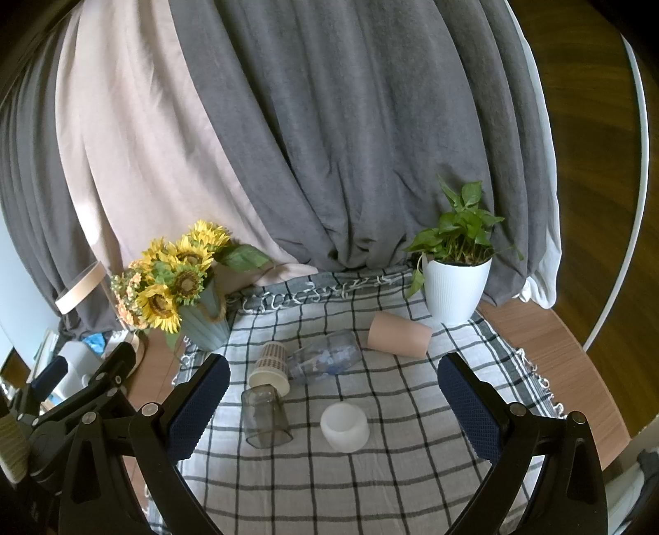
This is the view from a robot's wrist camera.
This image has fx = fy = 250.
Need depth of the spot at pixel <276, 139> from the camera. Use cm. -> Estimated at 44.1 cm.
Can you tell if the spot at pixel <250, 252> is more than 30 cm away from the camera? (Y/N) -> Y.
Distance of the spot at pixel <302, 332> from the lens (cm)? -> Roughly 53.8 cm from the viewpoint.
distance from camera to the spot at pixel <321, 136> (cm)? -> Estimated at 42.3 cm.
